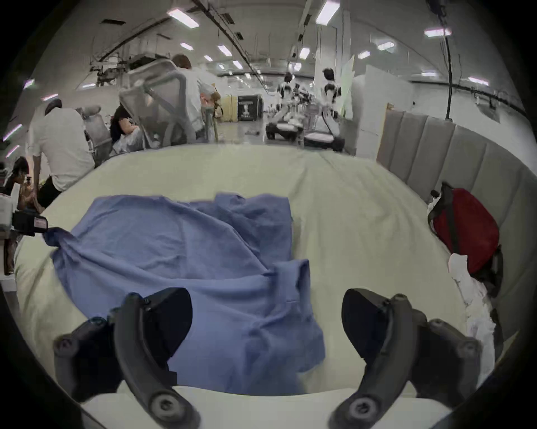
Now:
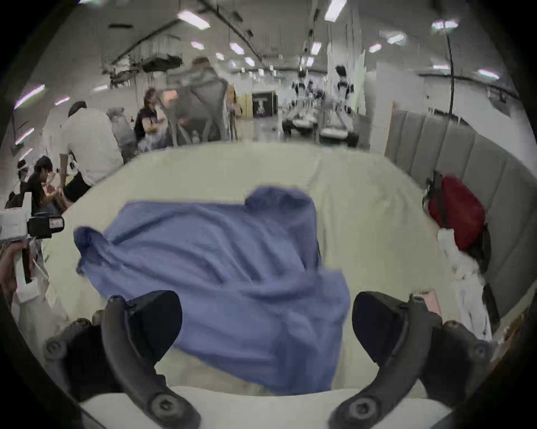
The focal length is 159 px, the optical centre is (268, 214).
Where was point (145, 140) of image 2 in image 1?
[120, 142]
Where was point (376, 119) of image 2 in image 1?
[364, 123]
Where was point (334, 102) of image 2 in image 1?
[320, 106]
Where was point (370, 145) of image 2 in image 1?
[356, 151]
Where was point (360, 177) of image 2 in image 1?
[353, 187]
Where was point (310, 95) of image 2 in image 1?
[296, 98]
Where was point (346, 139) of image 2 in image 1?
[331, 143]
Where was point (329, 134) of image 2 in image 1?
[314, 138]
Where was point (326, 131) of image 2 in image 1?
[311, 135]
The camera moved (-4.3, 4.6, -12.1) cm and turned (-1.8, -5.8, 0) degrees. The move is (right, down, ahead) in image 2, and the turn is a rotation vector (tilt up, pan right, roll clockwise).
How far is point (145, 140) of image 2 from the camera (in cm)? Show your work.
Match in image 1: (120, 142)
Lens distortion: too large to triangulate
Depth ≈ 126.2 cm
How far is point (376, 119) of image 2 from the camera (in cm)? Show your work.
Match in image 1: (364, 123)
Lens distortion: too large to triangulate
Depth ≈ 200.6 cm
